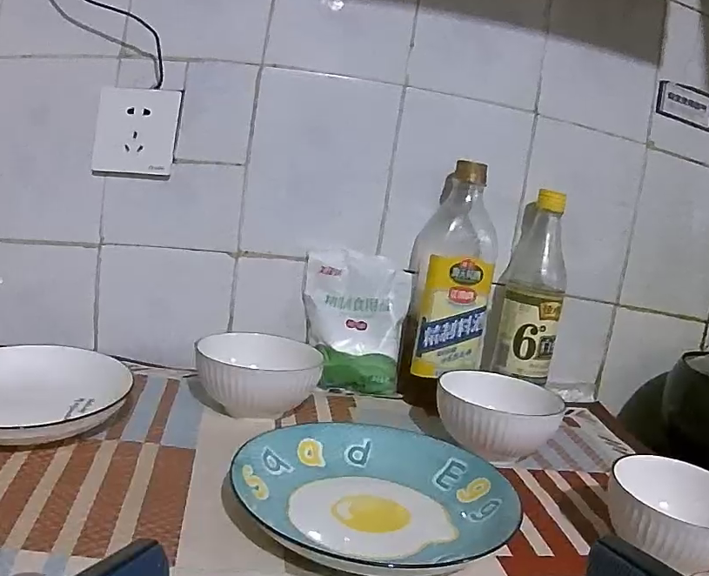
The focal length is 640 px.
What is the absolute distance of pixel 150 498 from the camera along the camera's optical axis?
416 millimetres

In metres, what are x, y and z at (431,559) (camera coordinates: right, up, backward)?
(0.048, -0.168, -0.378)

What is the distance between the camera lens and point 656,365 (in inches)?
30.87

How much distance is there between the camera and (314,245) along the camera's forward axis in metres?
0.700

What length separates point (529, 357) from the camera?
0.680 metres

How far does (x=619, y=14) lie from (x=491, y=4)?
164 millimetres

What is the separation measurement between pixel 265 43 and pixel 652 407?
618mm

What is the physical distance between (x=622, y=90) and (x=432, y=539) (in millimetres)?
577

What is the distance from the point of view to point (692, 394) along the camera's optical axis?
0.621m

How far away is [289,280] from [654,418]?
1.510 ft

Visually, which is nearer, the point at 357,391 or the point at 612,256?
the point at 357,391

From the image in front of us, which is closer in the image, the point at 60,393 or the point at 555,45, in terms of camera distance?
the point at 60,393

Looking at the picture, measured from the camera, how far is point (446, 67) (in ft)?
2.233

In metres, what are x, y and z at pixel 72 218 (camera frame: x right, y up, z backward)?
(-0.305, 0.084, -0.658)

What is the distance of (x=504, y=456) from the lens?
1.772 ft

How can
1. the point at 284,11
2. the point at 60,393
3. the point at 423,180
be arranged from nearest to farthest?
1. the point at 60,393
2. the point at 284,11
3. the point at 423,180

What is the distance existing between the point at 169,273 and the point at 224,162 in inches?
5.23

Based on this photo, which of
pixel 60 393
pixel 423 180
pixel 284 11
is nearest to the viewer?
pixel 60 393

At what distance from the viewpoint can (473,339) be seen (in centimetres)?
67.7

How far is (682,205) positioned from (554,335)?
0.260 meters

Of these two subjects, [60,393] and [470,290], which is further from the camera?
[470,290]

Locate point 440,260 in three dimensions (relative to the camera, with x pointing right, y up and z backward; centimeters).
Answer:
(8.7, 2.9, -65.5)

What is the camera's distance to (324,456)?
1.613 feet
